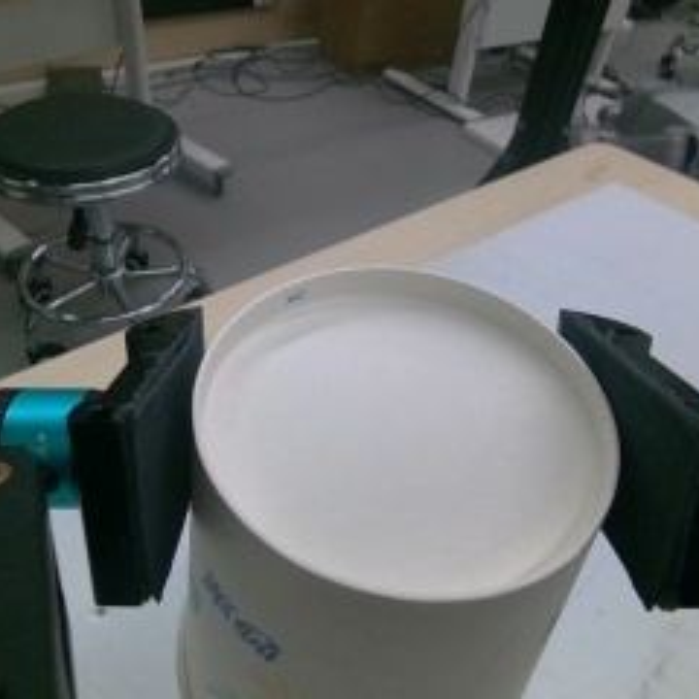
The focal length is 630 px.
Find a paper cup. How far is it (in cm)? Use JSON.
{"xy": [406, 426], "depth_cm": 8.5}
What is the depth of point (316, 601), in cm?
6.8
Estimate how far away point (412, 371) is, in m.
0.093
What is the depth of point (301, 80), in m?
2.369
